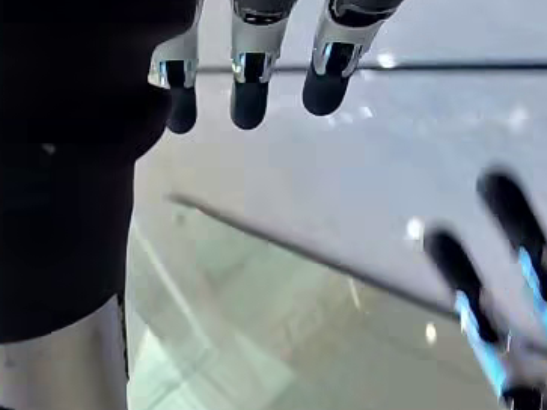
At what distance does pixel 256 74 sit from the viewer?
15.8 centimetres

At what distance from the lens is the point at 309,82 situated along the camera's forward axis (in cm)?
15.6

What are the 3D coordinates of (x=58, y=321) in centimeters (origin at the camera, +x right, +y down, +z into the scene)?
(-2.9, 1.6, 5.7)

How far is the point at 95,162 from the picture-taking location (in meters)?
0.05

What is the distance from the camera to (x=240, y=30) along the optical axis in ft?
0.45

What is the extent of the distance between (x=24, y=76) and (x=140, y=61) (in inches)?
0.48

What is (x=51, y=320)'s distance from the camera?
0.06m

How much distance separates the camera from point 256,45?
0.469 ft

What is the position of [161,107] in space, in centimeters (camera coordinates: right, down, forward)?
(-1.3, -1.1, 5.1)

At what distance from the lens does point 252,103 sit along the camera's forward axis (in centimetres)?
16.6

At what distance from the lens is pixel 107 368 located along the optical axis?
0.07 metres

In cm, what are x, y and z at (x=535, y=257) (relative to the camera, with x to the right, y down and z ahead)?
(10.0, 2.0, 20.0)

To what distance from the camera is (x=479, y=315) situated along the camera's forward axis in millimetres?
205
